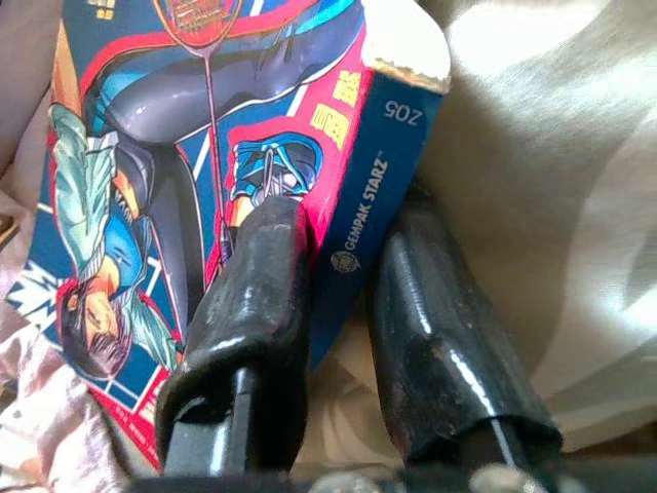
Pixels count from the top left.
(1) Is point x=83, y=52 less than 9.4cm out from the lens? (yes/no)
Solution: no
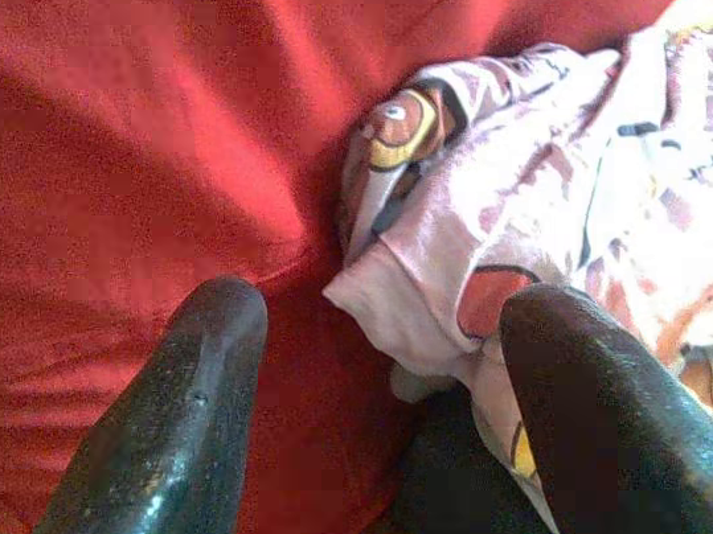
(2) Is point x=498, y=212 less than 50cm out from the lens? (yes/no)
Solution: yes
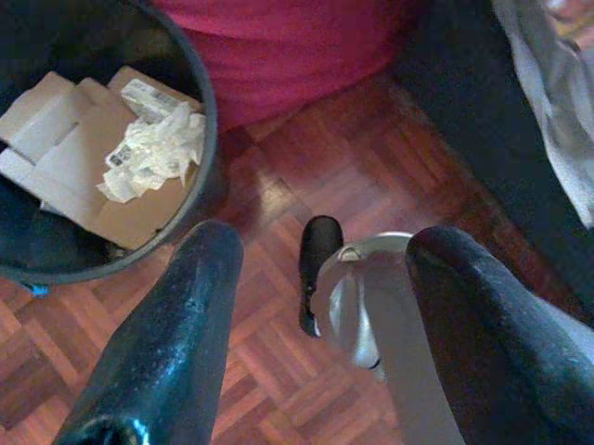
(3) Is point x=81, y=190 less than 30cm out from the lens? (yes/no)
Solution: no
